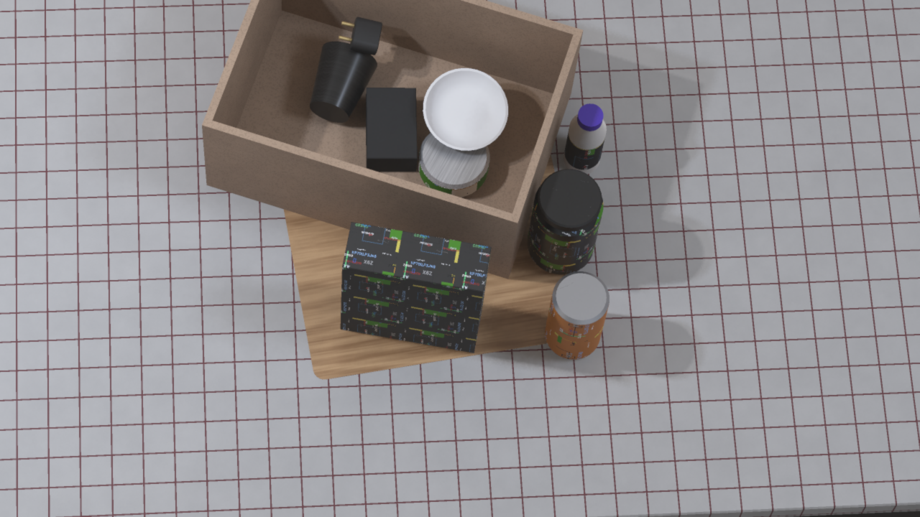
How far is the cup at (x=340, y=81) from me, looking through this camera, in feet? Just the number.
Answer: 11.5
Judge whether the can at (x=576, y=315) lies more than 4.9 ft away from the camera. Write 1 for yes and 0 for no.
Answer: 1
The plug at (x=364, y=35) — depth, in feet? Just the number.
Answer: 11.5
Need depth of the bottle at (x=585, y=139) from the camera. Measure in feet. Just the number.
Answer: 11.3
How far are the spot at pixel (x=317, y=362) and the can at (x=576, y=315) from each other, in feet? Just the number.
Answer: 1.0
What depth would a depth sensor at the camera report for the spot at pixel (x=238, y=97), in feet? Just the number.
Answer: 11.4
